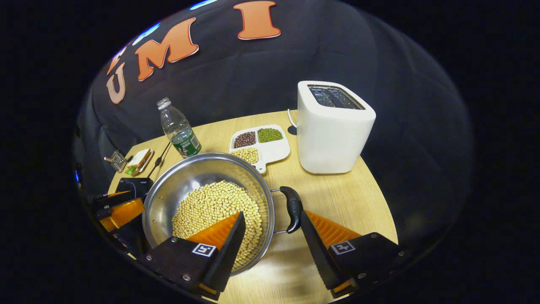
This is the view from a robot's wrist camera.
How far away from the viewer does the divided dish at x=259, y=145 sit? Answer in a sentence.
=> The divided dish at x=259, y=145 appears at a camera distance of 33.2 cm.
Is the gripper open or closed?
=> It's open.
is pixel x=210, y=248 behind pixel x=265, y=140 depth-wise
(Y/N)
=> N
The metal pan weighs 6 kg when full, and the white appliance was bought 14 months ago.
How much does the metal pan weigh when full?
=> 6 kg
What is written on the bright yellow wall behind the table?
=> The backdrop is dark, not yellow.
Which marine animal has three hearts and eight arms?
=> The octopus
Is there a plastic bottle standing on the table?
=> Yes, a plastic bottle is standing on the table.
By how much does the camera's distance to pixel x=309, y=77 exceed its distance to pixel x=330, y=95? Answer in a sentence.
=> Behind pixel x=330, y=95, at a greater camera distance, sits pixel x=309, y=77, by 18.5 cm.
Give me the range from the camera to the toaster at x=333, y=126. Answer in a sentence.
=> The z-distance from the camera to the toaster at x=333, y=126 is 17.6 cm.
